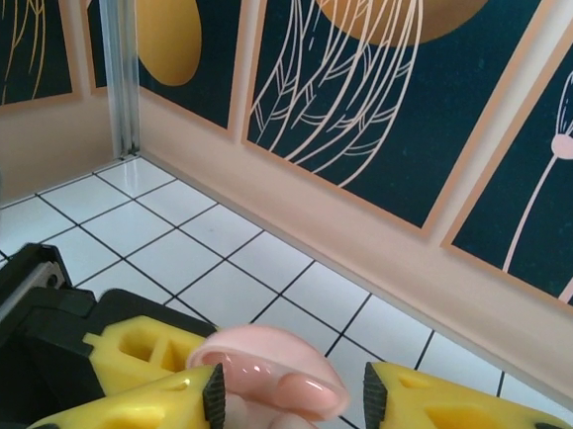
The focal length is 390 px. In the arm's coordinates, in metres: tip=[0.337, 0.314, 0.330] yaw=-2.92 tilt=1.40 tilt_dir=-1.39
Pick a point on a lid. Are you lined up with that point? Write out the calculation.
Lid: pixel (271, 369)
Where the gripper would land if it went straight down: (280, 425)
Gap right in the image ~ -0.005 m
Gap up in the image ~ 0.010 m
Image right, in the arm's axes = (cos(yaw), sin(yaw)) = (cos(-2.92), sin(-2.92)) = (-0.976, -0.220)
Image up, in the arm's axes = (-sin(yaw), cos(yaw)) = (0.220, -0.976)
Move = gap right * image right + gap up * image up = -0.005 * (-0.976, -0.220) + 0.010 * (0.220, -0.976) = (0.007, -0.009) m
New position = tip + move = (0.337, 0.314) + (0.007, -0.009) = (0.344, 0.305) m
Length of the move = sqrt(0.007**2 + (-0.009)**2) = 0.011 m
Lined up (within 0.02 m)? 0.011 < 0.02, so yes
